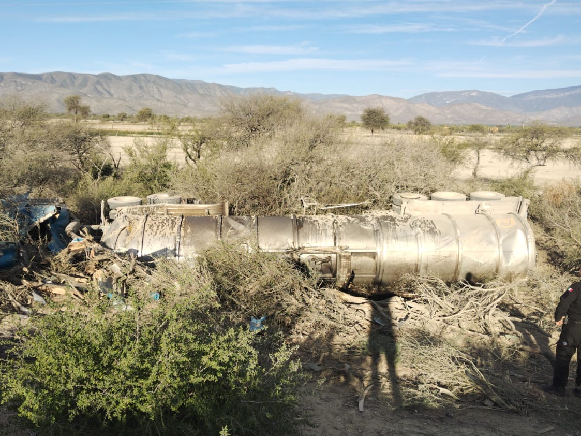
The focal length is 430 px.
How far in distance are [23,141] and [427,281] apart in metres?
15.1

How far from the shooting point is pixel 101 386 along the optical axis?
335cm

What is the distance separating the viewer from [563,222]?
37.1 feet

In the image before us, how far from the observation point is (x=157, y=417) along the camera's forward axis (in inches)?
136

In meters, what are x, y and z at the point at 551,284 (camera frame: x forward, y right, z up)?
(7.81, 4.57, -1.17)

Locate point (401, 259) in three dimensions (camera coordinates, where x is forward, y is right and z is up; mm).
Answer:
(7709, 1959, -734)

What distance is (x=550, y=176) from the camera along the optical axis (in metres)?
23.1

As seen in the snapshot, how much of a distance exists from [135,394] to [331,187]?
26.4 feet

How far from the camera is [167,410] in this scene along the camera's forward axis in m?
3.61

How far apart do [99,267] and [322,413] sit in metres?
4.46

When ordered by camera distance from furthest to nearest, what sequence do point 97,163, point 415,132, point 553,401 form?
1. point 415,132
2. point 97,163
3. point 553,401

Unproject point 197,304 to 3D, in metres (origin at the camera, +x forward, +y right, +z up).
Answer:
(4.63, -1.04, -0.95)

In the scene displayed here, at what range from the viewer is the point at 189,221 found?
24.9ft

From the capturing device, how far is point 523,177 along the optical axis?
16213 millimetres

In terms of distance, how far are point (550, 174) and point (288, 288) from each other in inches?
889

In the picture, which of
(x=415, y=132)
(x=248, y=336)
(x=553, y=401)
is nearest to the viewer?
(x=248, y=336)

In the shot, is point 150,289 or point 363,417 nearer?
point 363,417

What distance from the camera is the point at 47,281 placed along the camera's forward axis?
678 centimetres

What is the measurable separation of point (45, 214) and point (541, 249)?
12376 millimetres

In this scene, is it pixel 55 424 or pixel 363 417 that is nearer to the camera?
pixel 55 424

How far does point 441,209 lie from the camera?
8672mm

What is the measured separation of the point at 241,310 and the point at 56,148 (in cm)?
1410

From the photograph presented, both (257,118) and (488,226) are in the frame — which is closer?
(488,226)
